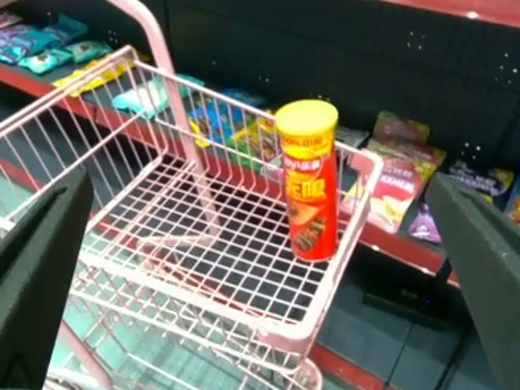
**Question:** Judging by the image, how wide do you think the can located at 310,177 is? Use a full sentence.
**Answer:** To grasp the can located at 310,177, the gripper must open about 6.1 cm.

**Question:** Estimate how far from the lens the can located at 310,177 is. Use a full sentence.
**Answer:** Along the camera's viewing axis, the can located at 310,177 is 49.4 cm out.

